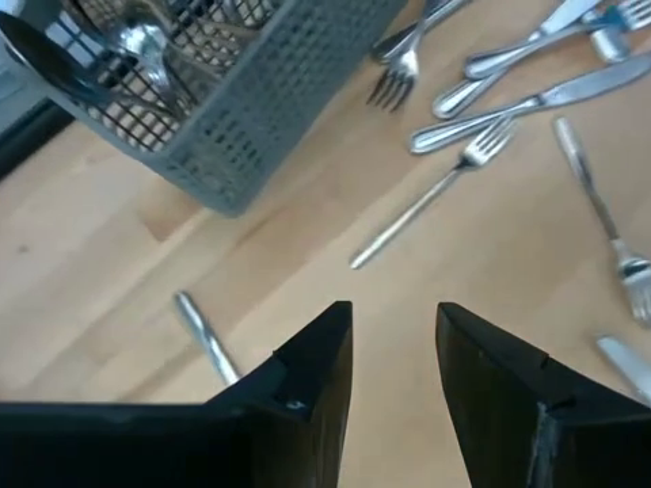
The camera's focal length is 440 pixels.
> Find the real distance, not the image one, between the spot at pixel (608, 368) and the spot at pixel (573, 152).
About 16.6 centimetres
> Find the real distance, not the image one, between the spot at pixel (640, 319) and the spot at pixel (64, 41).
About 40.8 centimetres
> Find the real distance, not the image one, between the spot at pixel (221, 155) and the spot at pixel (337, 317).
About 20.6 centimetres
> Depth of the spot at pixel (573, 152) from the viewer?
About 34.2 centimetres
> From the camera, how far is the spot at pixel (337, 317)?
About 9.8 centimetres
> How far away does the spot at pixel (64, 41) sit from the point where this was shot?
About 23.9 centimetres
